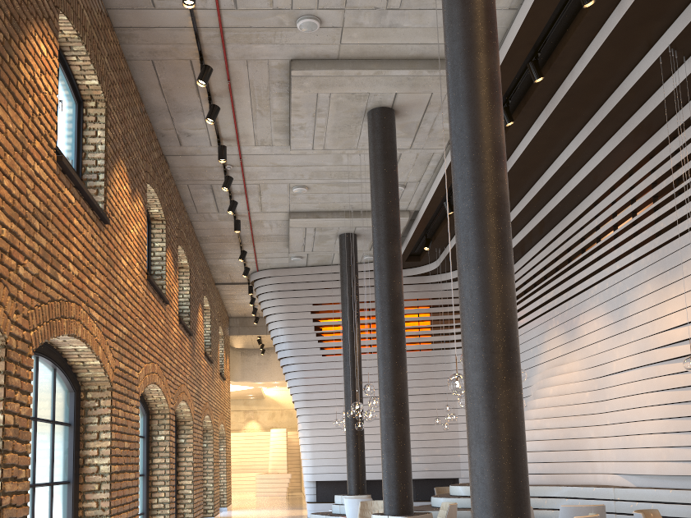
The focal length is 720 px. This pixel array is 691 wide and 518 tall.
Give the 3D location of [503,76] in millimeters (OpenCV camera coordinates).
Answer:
(1908, -2186, 9243)

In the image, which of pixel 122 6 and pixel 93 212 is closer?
pixel 93 212

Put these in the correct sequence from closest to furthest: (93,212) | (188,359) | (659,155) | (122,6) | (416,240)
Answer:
(93,212)
(122,6)
(659,155)
(188,359)
(416,240)

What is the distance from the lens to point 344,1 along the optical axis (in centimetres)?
800

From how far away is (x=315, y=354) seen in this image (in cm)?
1760

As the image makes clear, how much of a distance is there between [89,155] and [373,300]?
35.9ft

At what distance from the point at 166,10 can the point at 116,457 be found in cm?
475

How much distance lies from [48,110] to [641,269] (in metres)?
7.56

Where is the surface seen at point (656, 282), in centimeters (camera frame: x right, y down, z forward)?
(396, 32, 941)

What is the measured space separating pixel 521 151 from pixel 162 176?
536cm

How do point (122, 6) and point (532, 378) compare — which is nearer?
point (122, 6)

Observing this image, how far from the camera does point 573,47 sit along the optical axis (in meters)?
8.69

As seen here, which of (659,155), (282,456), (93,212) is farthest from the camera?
(282,456)

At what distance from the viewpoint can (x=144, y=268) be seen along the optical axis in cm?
936

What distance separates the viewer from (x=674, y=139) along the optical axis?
30.7ft

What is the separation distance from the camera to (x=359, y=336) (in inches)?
575

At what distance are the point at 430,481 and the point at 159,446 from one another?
828 centimetres

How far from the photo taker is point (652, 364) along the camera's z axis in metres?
9.59

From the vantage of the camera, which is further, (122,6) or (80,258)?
(122,6)

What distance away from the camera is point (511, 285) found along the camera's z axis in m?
4.83

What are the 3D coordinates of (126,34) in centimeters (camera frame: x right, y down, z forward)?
(-243, -247, 836)

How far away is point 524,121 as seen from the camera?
1044 cm

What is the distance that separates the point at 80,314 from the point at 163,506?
5.37 m
